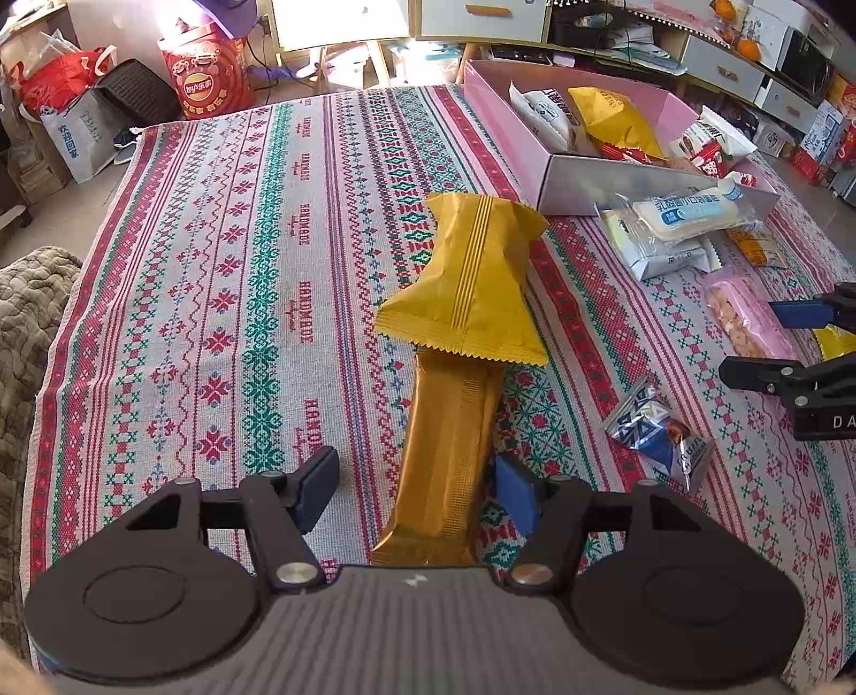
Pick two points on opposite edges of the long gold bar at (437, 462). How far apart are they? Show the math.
Physical size ≈ 3.2 cm
Opposite edges: (402, 456), (485, 471)
Size in the image = √((485 − 402)² + (471 − 456)²) = 84 px
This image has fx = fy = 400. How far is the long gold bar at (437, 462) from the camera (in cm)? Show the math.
Distance from the camera = focal length × physical size ÷ size in the image = 400 × 3.2 ÷ 84 = 15.2 cm
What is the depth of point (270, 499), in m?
0.087
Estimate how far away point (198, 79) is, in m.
0.825
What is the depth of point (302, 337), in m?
0.192
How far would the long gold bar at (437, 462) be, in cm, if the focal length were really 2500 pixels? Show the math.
Distance from the camera = focal length × physical size ÷ size in the image = 2500 × 3.2 ÷ 84 = 95.2 cm
